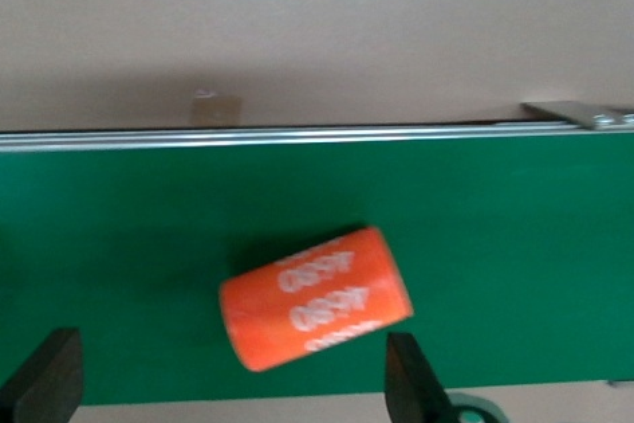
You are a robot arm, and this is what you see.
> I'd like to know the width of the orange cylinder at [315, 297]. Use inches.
1.7 inches
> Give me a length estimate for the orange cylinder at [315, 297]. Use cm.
8.2 centimeters
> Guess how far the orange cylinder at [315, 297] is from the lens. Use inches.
9.2 inches
